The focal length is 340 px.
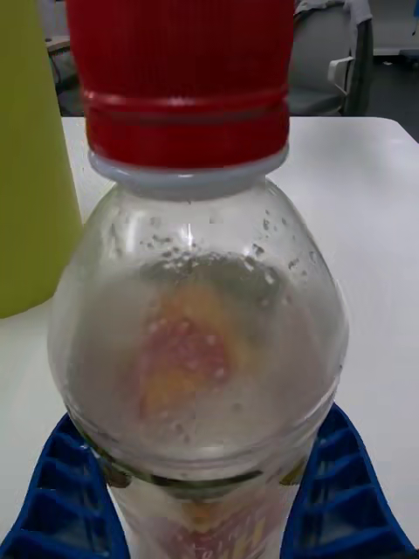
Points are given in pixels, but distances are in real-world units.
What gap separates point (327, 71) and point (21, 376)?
2.596 meters

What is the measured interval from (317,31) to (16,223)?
2523 millimetres

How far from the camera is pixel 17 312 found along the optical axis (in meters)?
0.287

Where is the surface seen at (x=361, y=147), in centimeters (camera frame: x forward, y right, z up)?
(54.6, 24.6, 21.5)

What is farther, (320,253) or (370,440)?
(320,253)

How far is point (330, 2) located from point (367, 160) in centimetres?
205.1

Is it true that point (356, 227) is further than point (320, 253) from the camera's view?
Yes

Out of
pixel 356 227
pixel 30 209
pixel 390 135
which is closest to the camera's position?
pixel 30 209

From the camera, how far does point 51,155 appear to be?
253 millimetres

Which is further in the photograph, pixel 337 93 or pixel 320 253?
pixel 337 93

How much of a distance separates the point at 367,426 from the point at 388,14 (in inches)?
188.48

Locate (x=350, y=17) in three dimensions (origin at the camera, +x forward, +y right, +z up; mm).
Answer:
(1954, 817, 1520)

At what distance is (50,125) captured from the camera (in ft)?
0.804

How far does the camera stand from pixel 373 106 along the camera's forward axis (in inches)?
122.01

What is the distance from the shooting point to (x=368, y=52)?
80.87 inches

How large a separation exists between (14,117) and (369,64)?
2526mm

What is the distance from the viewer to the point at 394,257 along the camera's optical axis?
1.077ft

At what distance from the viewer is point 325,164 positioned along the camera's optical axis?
1.632 ft

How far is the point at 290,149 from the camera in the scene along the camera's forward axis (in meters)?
0.546

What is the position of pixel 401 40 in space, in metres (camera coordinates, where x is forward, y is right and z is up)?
(3.797, 2.152, 2.688)

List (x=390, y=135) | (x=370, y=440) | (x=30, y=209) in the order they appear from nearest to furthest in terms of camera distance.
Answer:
1. (x=370, y=440)
2. (x=30, y=209)
3. (x=390, y=135)

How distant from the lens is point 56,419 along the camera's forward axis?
216 millimetres

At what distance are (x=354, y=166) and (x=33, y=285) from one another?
0.446 m
